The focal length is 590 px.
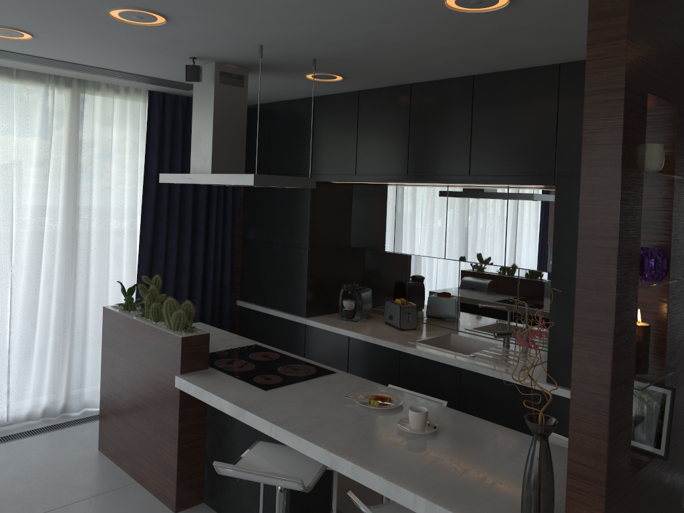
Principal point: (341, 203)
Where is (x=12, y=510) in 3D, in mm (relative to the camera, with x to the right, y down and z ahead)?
(-1774, 1651, 3175)

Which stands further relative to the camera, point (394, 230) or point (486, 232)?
point (394, 230)

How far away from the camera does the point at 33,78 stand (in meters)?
4.25

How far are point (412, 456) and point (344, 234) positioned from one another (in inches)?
112

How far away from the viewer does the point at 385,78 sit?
392 cm

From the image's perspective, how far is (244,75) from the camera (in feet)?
12.3

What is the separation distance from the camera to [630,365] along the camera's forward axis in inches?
66.2

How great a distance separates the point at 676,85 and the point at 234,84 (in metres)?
2.55

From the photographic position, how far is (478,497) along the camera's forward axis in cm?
201

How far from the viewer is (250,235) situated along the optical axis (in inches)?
210

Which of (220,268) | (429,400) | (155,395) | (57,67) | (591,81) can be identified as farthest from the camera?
(220,268)

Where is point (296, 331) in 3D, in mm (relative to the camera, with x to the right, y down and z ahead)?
(-376, 1051, 4853)

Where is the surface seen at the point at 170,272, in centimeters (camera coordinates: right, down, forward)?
(-145, 58, 500)

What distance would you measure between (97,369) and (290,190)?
2077mm

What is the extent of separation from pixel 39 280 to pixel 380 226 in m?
2.60

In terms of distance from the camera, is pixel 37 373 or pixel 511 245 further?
pixel 37 373

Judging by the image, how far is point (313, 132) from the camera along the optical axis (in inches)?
187

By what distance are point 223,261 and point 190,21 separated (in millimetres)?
3010

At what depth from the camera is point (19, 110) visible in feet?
13.8

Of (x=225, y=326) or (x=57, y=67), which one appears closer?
(x=57, y=67)

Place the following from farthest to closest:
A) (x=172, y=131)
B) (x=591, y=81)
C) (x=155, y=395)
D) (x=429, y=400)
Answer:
(x=172, y=131)
(x=155, y=395)
(x=429, y=400)
(x=591, y=81)

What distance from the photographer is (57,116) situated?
4381 mm

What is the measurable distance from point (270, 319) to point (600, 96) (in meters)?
3.95
